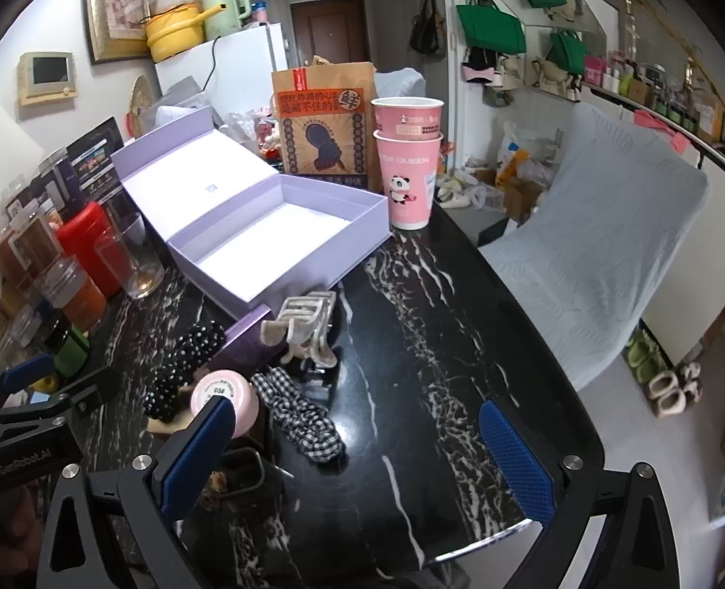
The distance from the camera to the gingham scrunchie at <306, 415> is 21 centimeters.
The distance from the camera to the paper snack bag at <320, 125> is 41 centimeters.
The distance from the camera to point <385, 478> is 19 centimeters.
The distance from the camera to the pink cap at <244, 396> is 18 centimeters.
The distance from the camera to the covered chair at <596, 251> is 57 centimeters.
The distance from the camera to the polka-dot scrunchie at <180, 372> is 19 centimeters.
